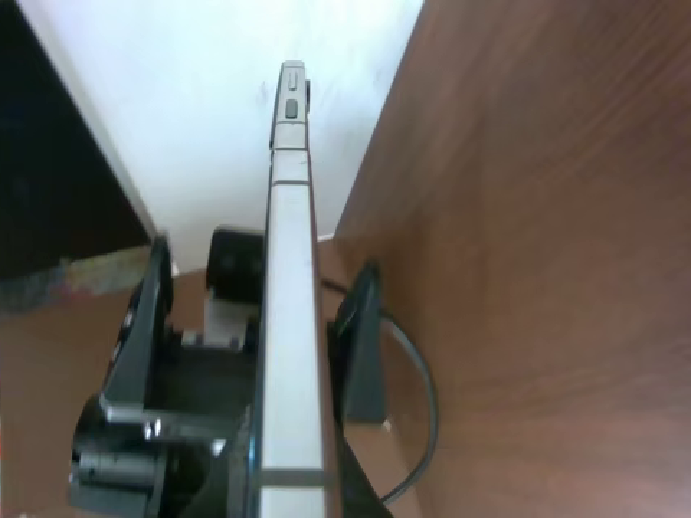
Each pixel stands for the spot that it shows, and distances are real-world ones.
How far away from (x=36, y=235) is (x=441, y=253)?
2.781 ft

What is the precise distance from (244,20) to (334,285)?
64.2 centimetres

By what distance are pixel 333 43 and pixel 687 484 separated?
487mm

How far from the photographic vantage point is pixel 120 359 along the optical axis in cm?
19.2

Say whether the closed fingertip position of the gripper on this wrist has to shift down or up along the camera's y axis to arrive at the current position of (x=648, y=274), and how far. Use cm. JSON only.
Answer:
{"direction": "up", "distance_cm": 2.5}

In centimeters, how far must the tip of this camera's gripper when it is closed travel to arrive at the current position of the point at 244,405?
13.7

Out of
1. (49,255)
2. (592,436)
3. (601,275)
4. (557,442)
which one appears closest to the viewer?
(601,275)

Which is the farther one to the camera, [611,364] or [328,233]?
[328,233]

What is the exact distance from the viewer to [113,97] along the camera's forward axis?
18.70 inches

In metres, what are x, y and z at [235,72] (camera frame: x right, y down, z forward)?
(-0.122, -0.206, 0.505)

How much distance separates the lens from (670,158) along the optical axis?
28.9cm

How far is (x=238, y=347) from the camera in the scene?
256mm

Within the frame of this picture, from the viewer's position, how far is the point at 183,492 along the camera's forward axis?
0.30 metres

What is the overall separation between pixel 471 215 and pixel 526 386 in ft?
0.59

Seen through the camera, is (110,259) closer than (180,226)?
No

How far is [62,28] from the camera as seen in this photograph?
1.246 feet

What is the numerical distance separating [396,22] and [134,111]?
30.8 centimetres

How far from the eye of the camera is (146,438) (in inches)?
10.45

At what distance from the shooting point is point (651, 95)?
29.0cm

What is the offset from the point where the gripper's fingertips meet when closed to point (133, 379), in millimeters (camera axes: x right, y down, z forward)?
(-82, 18, 101)

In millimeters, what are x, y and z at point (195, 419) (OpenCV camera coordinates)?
(-70, 75, 211)

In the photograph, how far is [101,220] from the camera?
3.077 feet

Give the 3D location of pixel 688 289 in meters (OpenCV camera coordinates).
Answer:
(0.202, 0.018, 0.297)

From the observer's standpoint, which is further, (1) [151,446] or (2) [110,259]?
(2) [110,259]

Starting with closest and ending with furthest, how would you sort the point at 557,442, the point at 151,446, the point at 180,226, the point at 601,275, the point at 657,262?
the point at 151,446
the point at 657,262
the point at 601,275
the point at 557,442
the point at 180,226

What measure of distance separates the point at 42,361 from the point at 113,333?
0.15 m

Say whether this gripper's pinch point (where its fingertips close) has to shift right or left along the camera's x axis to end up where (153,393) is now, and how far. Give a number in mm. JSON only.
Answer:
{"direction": "left", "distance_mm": 80}
